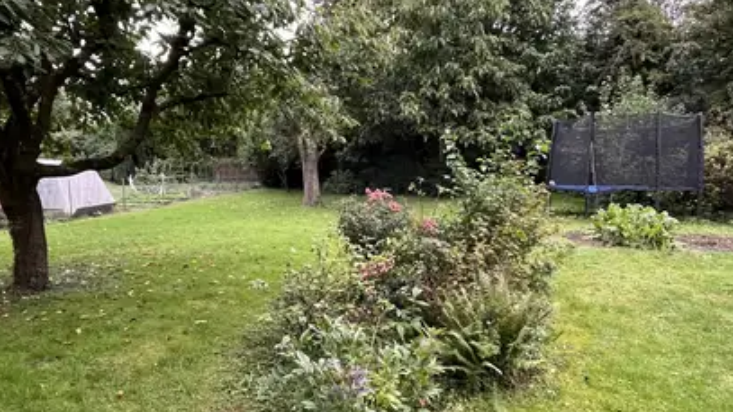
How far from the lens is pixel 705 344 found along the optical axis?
11.0ft

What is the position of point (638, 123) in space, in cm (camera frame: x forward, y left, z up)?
(938, -489, 147)

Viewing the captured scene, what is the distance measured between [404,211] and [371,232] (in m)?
0.46

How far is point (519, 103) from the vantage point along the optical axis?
12.6 meters

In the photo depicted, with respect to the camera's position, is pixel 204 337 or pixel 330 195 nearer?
pixel 204 337

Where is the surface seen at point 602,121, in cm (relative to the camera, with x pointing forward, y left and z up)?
(970, -439, 155)

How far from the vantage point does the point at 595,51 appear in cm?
1405

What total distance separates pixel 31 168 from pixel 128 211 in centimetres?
862

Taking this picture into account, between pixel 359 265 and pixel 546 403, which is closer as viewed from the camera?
pixel 546 403

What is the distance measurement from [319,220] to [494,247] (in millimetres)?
6333

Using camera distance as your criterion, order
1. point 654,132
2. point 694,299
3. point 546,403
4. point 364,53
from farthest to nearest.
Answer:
point 654,132
point 364,53
point 694,299
point 546,403

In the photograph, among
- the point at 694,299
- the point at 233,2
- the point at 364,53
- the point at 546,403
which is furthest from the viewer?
the point at 364,53

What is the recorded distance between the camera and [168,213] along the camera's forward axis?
38.4 feet

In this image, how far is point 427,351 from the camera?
8.23 ft

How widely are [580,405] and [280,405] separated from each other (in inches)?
61.3

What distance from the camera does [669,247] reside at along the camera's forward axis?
19.8 feet

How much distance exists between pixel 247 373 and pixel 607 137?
28.7 ft

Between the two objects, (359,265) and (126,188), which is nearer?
(359,265)

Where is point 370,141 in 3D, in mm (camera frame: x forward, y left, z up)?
(14720, -102, 1802)

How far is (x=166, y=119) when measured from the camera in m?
5.58

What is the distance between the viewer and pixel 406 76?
41.4 ft

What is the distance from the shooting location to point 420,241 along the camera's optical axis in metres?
3.58

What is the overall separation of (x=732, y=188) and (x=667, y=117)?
1.64 meters
